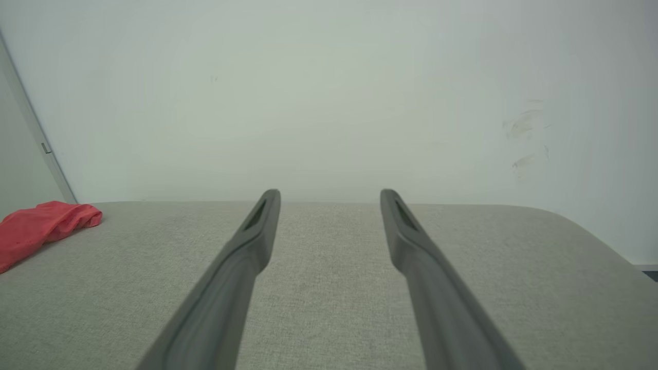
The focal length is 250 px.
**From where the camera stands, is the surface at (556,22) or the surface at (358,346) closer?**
The surface at (358,346) is closest.

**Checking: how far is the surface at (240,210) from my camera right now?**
Roughly 48.0 centimeters.

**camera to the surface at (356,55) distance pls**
The camera is 56.2 centimeters from the surface at (356,55).

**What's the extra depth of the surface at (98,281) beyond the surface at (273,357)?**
9.5 centimeters behind.

